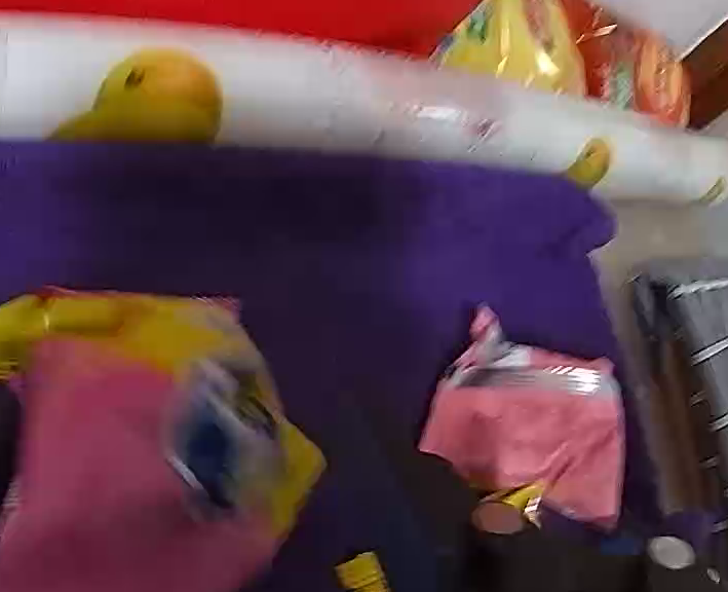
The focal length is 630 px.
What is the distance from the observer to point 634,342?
0.384m

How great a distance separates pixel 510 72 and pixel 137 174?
0.237 metres

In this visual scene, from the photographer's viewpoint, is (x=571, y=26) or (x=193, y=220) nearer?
(x=193, y=220)

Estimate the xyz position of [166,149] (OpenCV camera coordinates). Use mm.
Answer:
(-60, -45, 183)

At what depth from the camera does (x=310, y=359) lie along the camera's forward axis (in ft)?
0.740

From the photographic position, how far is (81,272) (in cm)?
17.9

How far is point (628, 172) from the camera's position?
37.0cm

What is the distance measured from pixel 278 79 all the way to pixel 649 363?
31.2cm

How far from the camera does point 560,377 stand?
233mm

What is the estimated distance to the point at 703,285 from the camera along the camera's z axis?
15.89 inches

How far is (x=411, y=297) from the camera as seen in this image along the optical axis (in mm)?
263

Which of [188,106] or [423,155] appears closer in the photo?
[188,106]

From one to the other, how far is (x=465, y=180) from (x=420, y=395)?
0.306 ft

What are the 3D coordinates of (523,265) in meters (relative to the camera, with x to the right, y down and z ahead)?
(0.077, -0.013, 0.297)

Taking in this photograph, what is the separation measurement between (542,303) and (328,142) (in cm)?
14.0

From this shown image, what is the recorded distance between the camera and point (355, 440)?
4.13 inches

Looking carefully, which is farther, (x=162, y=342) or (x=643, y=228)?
(x=643, y=228)
